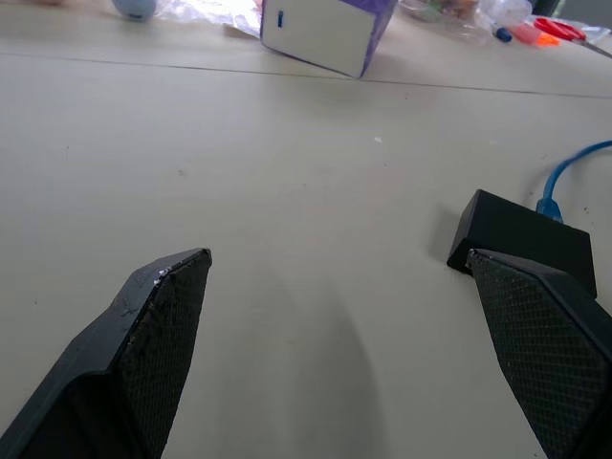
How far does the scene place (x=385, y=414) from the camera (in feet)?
0.384

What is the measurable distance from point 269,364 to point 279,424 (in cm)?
1.8

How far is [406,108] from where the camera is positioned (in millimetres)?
293

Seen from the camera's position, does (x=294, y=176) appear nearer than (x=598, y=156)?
Yes

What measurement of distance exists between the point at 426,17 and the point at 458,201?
15.22 inches

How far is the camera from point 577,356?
0.060m

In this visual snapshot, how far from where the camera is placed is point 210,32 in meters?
0.333

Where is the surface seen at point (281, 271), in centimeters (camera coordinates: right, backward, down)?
(-1.0, -15.0, 1.6)

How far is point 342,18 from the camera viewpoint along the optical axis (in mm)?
287

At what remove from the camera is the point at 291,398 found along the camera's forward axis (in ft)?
0.376

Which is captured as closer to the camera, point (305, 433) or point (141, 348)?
point (141, 348)

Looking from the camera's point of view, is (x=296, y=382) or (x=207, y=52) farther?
(x=207, y=52)

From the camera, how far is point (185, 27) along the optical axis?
0.331 metres

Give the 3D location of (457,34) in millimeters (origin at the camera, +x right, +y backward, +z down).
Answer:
(194, -482, -254)

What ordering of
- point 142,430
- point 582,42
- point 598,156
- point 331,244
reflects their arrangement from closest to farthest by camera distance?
point 142,430
point 331,244
point 598,156
point 582,42

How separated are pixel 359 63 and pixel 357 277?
8.65 inches

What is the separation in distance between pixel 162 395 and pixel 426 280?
4.83 inches

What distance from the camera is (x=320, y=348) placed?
0.129 m

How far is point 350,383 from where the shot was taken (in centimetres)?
12.2

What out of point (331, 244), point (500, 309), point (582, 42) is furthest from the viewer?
point (582, 42)

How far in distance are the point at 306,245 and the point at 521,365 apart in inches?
3.97

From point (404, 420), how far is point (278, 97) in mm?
223

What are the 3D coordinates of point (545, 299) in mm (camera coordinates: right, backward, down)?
(44, -68, 12)
